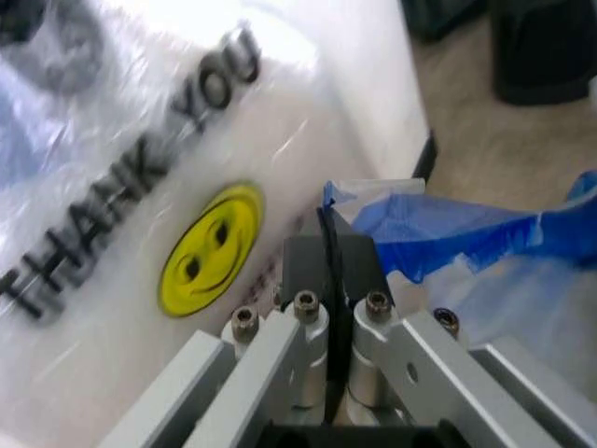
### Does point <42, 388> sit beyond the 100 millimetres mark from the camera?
yes

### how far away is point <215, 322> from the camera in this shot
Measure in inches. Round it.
about 12 inches

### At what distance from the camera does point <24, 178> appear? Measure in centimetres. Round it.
about 20 centimetres

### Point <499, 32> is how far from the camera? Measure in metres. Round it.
about 0.62 metres

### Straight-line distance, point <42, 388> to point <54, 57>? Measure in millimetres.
about 174 millimetres

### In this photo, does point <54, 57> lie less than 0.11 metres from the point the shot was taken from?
no

